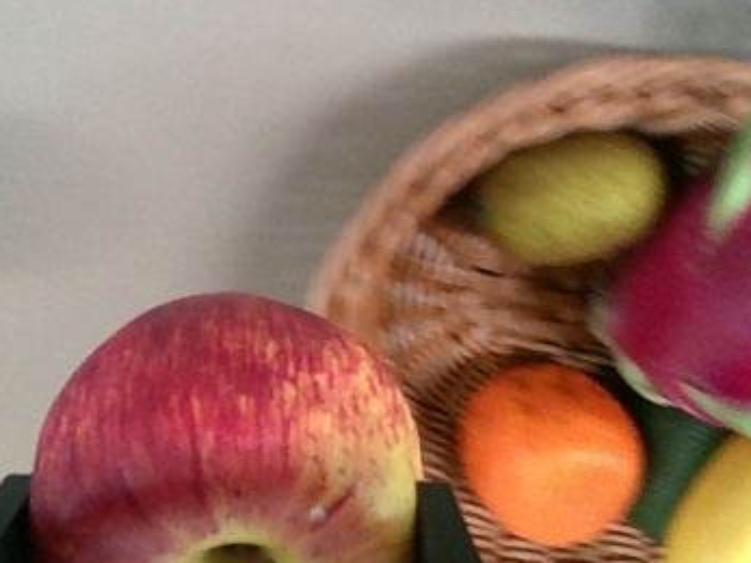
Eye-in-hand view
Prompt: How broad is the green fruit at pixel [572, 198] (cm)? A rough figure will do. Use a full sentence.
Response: The physical width of the green fruit at pixel [572, 198] comes out to 6 cm.

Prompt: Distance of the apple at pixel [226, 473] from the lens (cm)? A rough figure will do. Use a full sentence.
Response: Seen from the camera, the apple at pixel [226, 473] lies at a depth of 13 cm.

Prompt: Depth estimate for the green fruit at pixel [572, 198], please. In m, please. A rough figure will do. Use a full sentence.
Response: Along the camera's viewing axis, the green fruit at pixel [572, 198] is 0.29 m out.

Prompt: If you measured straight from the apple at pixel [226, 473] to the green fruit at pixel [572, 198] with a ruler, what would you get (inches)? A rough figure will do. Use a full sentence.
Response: Between the apple at pixel [226, 473] and the green fruit at pixel [572, 198], the distance is 8 in.

